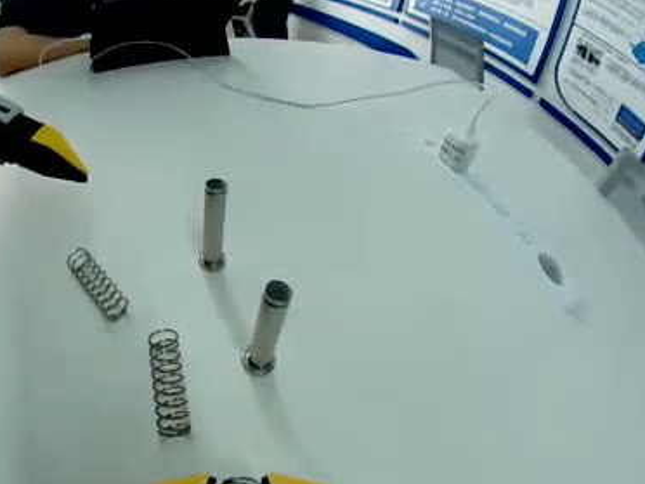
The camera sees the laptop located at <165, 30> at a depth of 0.463 m.
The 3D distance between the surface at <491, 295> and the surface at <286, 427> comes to 0.196 m.
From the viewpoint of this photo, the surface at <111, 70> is 0.443 m away.
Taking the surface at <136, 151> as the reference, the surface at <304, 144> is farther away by 0.067 m.
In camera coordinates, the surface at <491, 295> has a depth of 0.269 m.
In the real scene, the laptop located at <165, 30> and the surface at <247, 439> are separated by 0.565 m, point to point.
